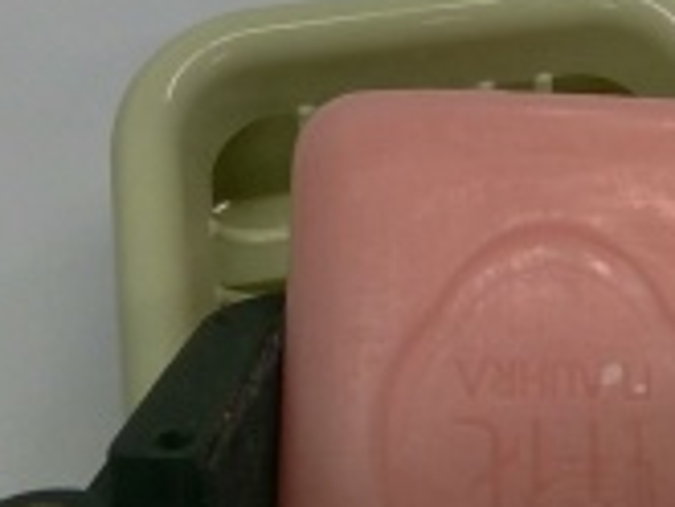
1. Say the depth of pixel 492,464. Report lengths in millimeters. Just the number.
70
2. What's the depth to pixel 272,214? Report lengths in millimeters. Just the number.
130
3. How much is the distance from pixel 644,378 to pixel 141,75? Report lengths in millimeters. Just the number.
77
